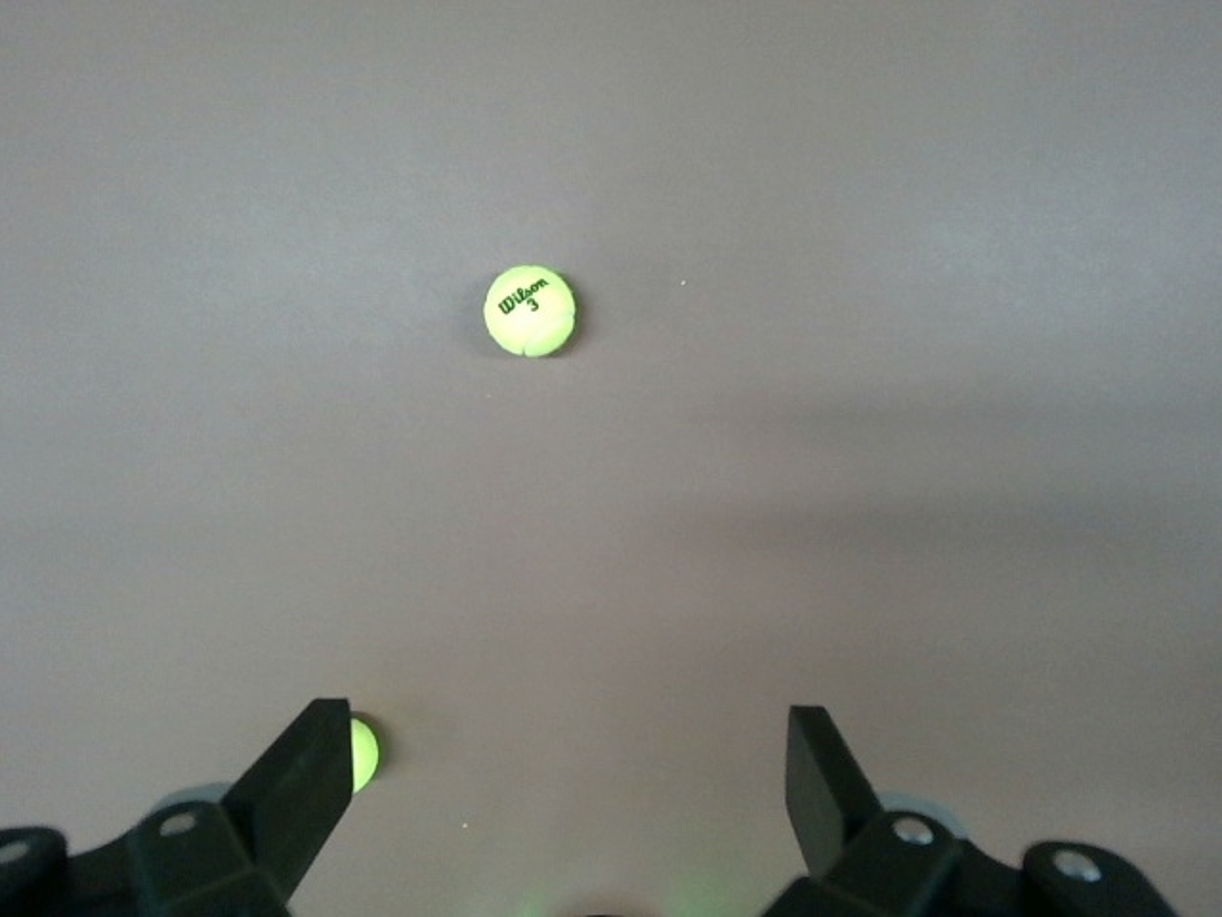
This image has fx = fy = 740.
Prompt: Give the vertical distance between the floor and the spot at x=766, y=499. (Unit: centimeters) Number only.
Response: 0.0

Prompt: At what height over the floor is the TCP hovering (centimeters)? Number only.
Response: 46.5

